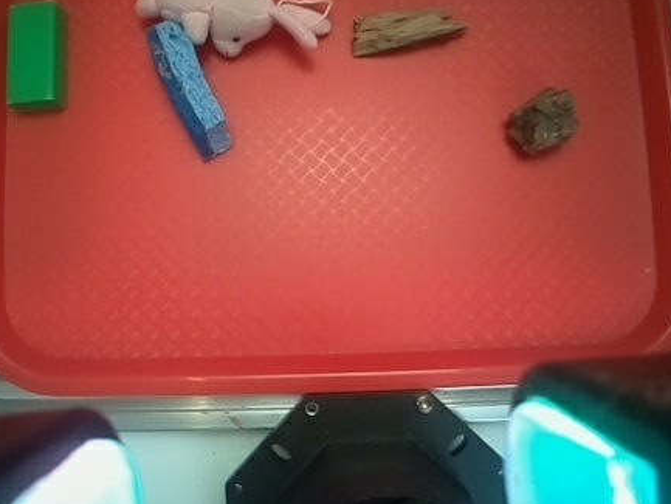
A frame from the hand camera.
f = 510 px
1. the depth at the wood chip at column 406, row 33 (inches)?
~12 in
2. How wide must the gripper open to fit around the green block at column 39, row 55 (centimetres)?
~4 cm
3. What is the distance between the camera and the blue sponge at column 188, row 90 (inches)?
~11 in
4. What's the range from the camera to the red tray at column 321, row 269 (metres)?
~0.30 m
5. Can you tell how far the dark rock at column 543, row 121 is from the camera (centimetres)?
~30 cm
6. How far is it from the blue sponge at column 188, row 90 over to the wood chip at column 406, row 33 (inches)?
~5 in
